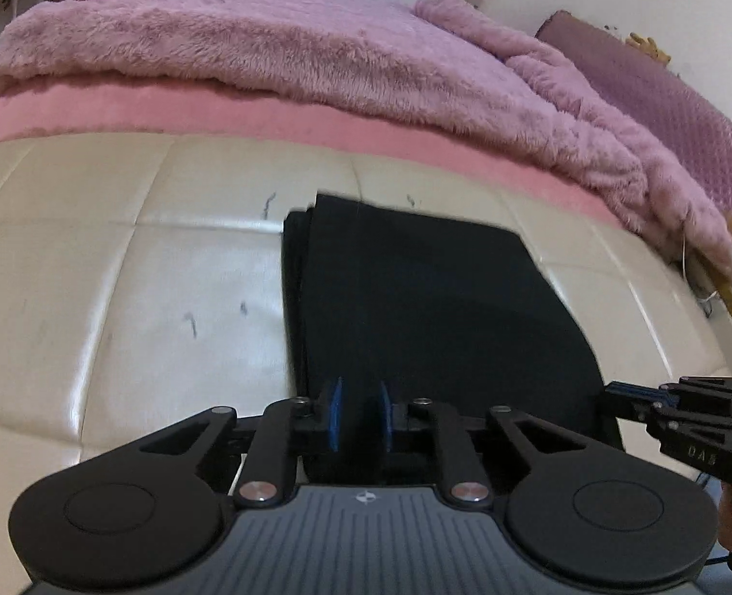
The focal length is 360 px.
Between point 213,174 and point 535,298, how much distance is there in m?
0.308

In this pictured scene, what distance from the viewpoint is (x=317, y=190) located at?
0.331m

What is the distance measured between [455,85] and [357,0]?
3.864ft

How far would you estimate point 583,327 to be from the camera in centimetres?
33.2

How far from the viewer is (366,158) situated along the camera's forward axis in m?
0.394

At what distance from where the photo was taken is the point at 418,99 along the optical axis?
43.4cm

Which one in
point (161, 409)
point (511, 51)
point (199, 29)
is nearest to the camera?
point (161, 409)

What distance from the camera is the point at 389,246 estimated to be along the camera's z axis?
25.1cm

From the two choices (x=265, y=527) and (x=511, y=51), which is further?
(x=511, y=51)

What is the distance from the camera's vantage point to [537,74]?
37.19 inches

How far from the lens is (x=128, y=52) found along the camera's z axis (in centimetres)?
29.1

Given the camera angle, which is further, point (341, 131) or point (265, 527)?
point (341, 131)

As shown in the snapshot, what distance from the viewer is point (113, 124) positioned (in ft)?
1.020

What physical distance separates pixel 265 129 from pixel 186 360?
11.66 inches

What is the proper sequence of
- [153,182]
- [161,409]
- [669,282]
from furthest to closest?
[669,282], [153,182], [161,409]

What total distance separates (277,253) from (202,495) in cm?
22.7

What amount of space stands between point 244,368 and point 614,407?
25.2 centimetres

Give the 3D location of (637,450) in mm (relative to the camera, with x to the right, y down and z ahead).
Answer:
(265, 148, 254)

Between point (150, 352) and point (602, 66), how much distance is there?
89.39 inches

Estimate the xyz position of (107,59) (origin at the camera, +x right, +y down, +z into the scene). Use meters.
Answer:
(-0.320, -0.297, 0.285)

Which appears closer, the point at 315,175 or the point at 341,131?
the point at 315,175

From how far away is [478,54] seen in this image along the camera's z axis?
100.4 centimetres

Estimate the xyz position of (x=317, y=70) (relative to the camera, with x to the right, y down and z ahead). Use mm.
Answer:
(-60, -285, 386)
